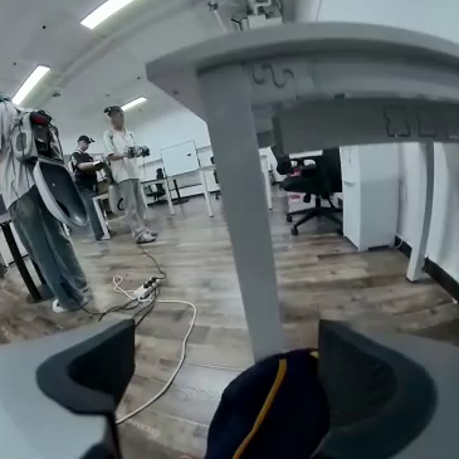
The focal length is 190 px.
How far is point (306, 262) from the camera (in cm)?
110.9
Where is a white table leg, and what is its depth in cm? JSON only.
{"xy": [243, 224], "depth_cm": 21.6}
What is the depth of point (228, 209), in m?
0.212
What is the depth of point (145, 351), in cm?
68.0
